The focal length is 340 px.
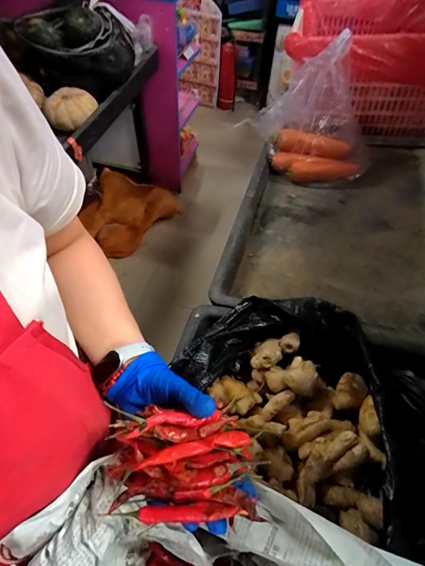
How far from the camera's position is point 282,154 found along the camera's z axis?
3.120 ft

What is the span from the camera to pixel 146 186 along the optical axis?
1656 millimetres

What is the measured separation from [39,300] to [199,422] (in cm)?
15.5

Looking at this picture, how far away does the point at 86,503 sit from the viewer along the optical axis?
1.018ft

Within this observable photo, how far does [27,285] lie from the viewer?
209 mm

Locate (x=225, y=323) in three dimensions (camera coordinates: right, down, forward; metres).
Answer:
(0.023, 0.070, 0.581)

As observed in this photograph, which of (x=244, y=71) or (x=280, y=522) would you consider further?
(x=244, y=71)

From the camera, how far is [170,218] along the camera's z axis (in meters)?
1.80

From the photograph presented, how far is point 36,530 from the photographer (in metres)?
0.28

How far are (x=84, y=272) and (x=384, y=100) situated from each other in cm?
100.6

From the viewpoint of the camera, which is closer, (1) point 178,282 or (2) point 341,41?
(2) point 341,41

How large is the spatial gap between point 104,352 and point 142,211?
138.5cm

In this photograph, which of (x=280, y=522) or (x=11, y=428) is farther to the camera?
(x=280, y=522)

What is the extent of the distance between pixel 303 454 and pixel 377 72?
104.8cm

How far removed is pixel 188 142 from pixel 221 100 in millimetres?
509

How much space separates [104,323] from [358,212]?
0.79 meters

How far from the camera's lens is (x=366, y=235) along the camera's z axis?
0.86 metres

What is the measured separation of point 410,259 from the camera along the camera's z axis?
30.10 inches

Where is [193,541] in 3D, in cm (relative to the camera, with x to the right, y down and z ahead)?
(-1.7, 23.3, 30.3)

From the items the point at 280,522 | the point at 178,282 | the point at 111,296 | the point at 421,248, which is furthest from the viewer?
the point at 178,282

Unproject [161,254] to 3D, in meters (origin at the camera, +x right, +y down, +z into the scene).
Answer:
(-0.257, -0.144, 1.704)

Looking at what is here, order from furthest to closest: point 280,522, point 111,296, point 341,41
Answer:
point 341,41, point 111,296, point 280,522

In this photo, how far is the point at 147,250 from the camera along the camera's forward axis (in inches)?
67.68
